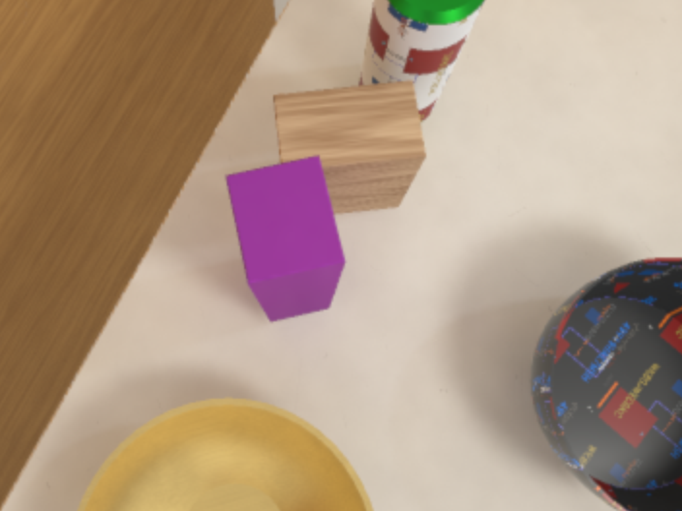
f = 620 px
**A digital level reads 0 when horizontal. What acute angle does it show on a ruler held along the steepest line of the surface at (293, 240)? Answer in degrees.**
0 deg

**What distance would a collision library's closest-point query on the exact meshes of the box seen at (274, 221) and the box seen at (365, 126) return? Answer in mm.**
17 millimeters

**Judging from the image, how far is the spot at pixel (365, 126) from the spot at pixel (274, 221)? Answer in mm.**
101 millimeters

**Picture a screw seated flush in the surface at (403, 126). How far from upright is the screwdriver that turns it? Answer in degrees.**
0 deg

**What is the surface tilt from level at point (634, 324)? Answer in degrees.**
0 deg

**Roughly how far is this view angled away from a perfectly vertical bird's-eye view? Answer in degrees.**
12 deg

